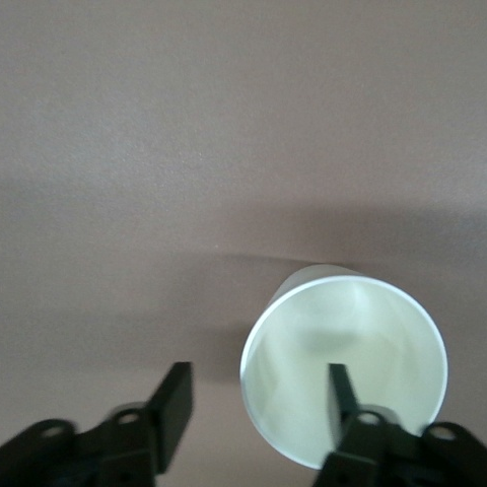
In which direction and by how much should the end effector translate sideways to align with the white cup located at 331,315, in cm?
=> 3.8 cm to the right.
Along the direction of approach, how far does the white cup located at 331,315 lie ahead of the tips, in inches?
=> 2.5 in.
